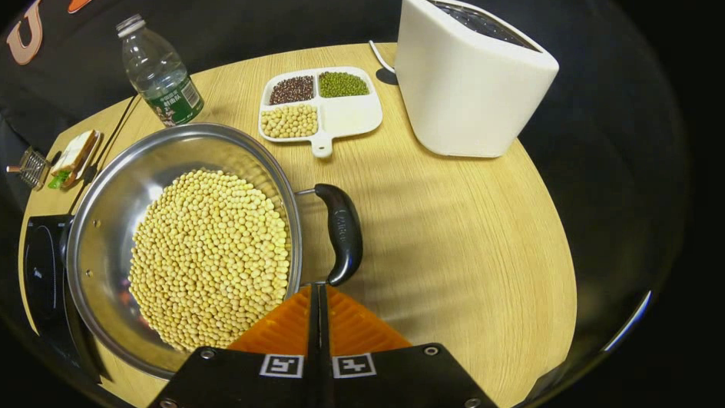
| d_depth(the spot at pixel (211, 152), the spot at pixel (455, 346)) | 1 inch |
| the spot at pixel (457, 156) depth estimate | 11 inches |
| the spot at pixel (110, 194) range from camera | 7 inches |
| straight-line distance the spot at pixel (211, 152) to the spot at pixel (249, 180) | 2 inches |
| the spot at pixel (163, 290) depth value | 7 inches |
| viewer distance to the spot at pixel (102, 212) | 6 inches |
